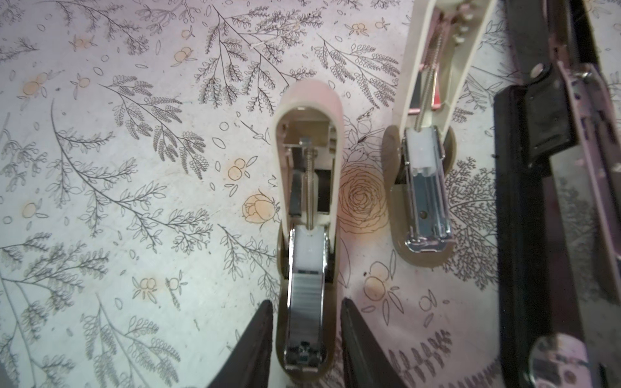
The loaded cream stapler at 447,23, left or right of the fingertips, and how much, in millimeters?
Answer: 51 mm right
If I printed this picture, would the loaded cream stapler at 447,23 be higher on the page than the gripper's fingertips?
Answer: yes
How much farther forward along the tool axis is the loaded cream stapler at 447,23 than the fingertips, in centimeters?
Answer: 3.0 cm
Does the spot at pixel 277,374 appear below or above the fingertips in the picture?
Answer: below
